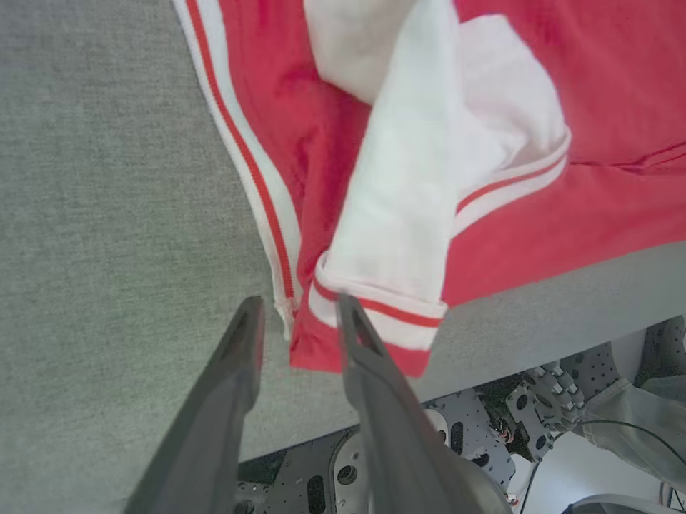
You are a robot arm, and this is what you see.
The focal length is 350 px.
**Question:** What depth would a depth sensor at the camera report for the spot at x=194, y=200 (cm)? Tell me briefly.
**Answer:** About 11.4 cm.

**Question:** What depth would a depth sensor at the camera report for the spot at x=41, y=168 (cm)? Tell me briefly.
**Answer:** About 9.3 cm.

**Question:** What depth would a depth sensor at the camera report for the spot at x=72, y=244 (cm)? Tell me briefly.
**Answer:** About 10.2 cm.

**Question:** What depth would a depth sensor at the camera report for the spot at x=56, y=32 (cm)? Tell me briefly.
**Answer:** About 8.7 cm.

**Question:** What depth would a depth sensor at the camera report for the spot at x=409, y=327 (cm)? Tell me briefly.
**Answer:** About 11.3 cm.

**Question:** What depth would a depth sensor at the camera report for the spot at x=153, y=236 (cm)? Tell me briefly.
**Answer:** About 11.2 cm.

**Question:** How far does the camera sit from the spot at x=296, y=268 (cm)? Tell me briefly.
**Answer:** About 13.4 cm from the camera.

**Question:** What distance separates the spot at x=56, y=32 from the spot at x=72, y=244 (cm)? Tell me briefly.
**Answer:** The distance is about 6.2 cm.

